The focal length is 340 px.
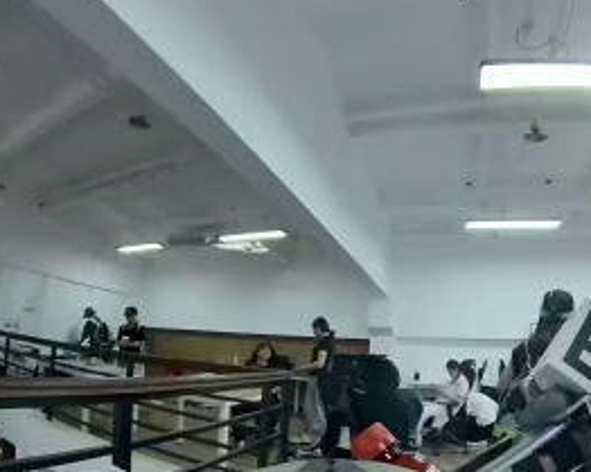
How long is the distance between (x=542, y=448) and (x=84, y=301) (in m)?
7.85

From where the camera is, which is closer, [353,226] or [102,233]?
[353,226]

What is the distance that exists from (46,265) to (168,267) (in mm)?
2431

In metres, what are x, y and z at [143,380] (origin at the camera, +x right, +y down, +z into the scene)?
(-0.590, 0.529, 1.174)

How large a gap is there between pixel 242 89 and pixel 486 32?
214.5 cm

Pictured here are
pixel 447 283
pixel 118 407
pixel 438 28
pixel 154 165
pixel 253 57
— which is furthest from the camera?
pixel 447 283

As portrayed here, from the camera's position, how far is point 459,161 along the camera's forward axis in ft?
12.95

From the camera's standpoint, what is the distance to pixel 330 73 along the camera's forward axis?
320.2 centimetres

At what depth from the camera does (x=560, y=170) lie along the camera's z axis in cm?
364.8

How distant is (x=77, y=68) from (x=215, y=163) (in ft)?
6.48

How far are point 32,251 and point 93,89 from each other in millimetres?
4115

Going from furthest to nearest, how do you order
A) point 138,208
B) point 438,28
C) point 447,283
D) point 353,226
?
point 138,208
point 447,283
point 353,226
point 438,28

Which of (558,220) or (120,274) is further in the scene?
(120,274)

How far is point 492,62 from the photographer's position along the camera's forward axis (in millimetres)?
1888

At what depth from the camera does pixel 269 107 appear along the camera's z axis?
216.4 centimetres

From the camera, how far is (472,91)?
120.74 inches

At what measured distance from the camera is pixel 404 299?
5473mm

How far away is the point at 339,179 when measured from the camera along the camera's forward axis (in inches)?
134.62

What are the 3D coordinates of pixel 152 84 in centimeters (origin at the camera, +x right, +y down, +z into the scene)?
(-63.6, -68.1, 145.4)

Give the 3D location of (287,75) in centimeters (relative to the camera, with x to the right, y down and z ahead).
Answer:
(-7.0, -117.4, 244.5)

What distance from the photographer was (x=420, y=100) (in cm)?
331.3

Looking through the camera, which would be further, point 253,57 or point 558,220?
point 558,220

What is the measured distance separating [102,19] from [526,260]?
19.352 feet
